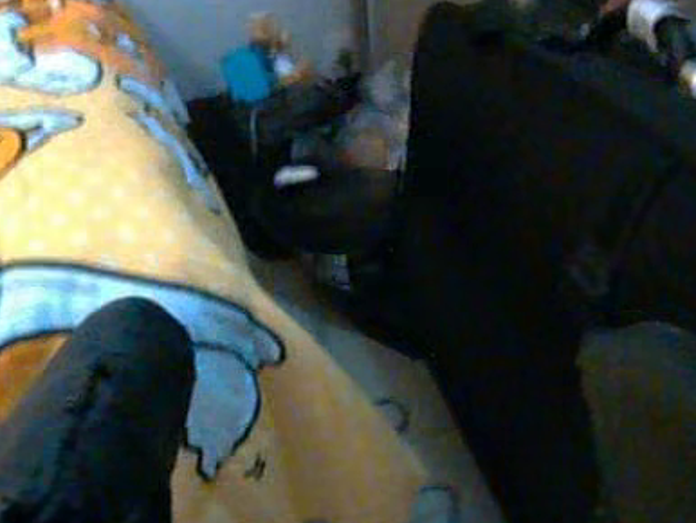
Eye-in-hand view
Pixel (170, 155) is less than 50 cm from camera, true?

nope

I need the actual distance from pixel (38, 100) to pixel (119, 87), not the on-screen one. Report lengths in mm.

92 mm

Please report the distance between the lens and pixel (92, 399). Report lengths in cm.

6.9 cm

